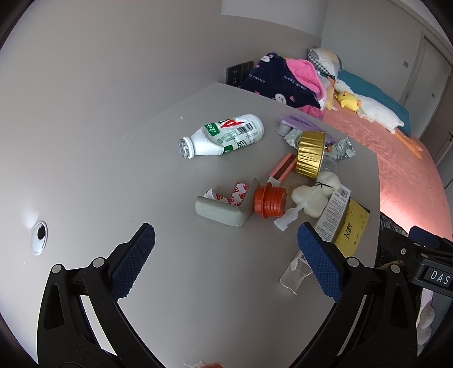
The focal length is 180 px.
Input: Which lies at a shorter distance from the camera: the grey corner guard seen at (224,211) or the desk seen at (113,175)?
Output: grey corner guard
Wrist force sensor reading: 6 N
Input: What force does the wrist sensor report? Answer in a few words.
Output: 6 N
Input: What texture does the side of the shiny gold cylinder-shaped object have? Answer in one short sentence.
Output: Its side is ribbed with fine ridges.
Input: Quick check: the orange cap seen at (269,202) wider than 1.9 inches? Write 1 for yes and 0 for no.
Output: 0
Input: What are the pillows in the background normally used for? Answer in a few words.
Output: Resting your head while sleeping
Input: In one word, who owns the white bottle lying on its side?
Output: Unknown
Input: Quick one: depth of the white bottle seen at (224,136)? I need it in inches. Just the number.
Output: 10.2
